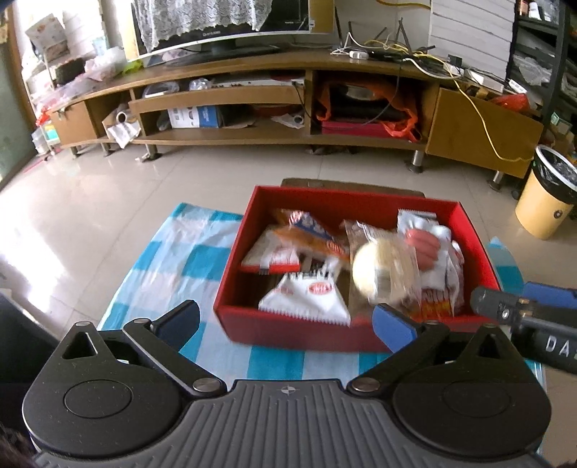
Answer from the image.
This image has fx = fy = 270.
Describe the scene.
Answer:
An open red box full of packets and plastic-wrapped items sits on a patterned cloth on a tiled floor. Behind it is a long wooden cabinet with a screen on top and assorted items on its shelves. Black gripper parts show at the bottom of the view.
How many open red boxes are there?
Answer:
There is one open red box.
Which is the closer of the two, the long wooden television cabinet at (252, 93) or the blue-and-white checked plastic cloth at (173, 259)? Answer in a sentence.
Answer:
Comparing the long wooden television cabinet at (252, 93) with the blue-and-white checked plastic cloth at (173, 259), the nearer to the camera is the blue-and-white checked plastic cloth.
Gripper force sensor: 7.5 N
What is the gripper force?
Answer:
7.5 N
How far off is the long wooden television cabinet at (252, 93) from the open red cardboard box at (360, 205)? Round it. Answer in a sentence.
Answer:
A straight line from the open red cardboard box at (360, 205) to the long wooden television cabinet at (252, 93) would be 61 cm long.
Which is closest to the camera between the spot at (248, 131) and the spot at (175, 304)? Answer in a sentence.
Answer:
Between the spot at (248, 131) and the spot at (175, 304), the one more in the foreground is the spot at (175, 304).
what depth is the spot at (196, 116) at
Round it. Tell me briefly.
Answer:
The spot at (196, 116) is at a depth of 92 cm.
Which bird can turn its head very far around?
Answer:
An owl can turn its head very far around.
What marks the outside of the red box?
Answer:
It has a row of pale, pointed shapes along its side.
